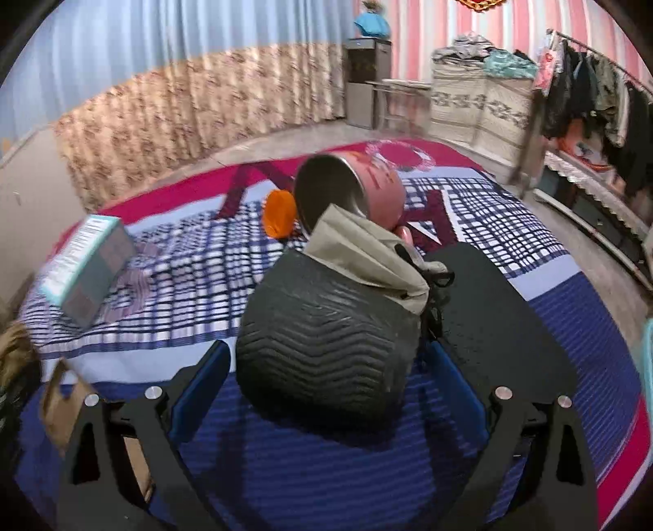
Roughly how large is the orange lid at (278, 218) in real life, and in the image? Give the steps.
Real span ≈ 4.1 cm
Endpoints: (277, 238), (281, 190)
Apparent span = √((281 - 277)² + (238 - 190)²) = 48 px
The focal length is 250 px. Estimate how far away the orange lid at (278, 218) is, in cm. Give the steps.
Depth = focal length · real span / apparent span = 250 · 4.1 / 48 = 21.4 cm
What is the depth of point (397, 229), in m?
0.202
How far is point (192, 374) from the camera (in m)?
0.079
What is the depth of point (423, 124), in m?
1.995
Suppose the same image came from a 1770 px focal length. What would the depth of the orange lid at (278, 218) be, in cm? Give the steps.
Depth = focal length · real span / apparent span = 1770 · 4.1 / 48 = 151.2 cm
